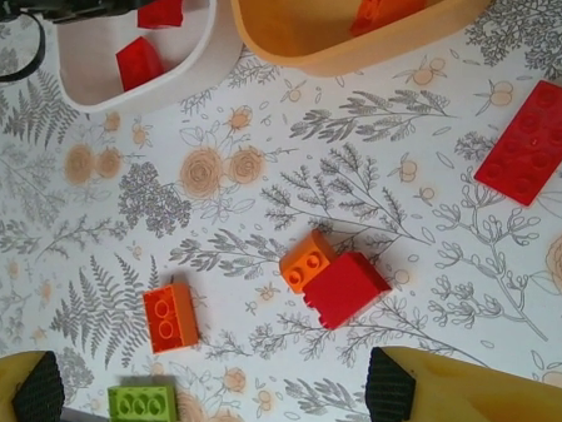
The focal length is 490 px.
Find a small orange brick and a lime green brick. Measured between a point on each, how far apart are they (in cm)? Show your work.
Small orange brick: pixel (307, 258), depth ≈ 31.1 cm
Lime green brick: pixel (143, 405), depth ≈ 39.4 cm
Difference across the image ≈ 17.5 cm
Depth difference = 39.4 - 31.1 = 8.3 cm
Straight-line distance = √(difference across the image² + depth difference²) = √(17.5² + 8.3²) = 19.4 cm
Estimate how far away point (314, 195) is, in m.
0.347
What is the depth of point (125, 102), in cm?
37.5
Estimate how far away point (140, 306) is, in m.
0.420
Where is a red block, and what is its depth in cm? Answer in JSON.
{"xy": [346, 287], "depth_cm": 29.6}
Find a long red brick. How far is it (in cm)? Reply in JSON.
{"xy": [538, 142], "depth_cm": 26.1}
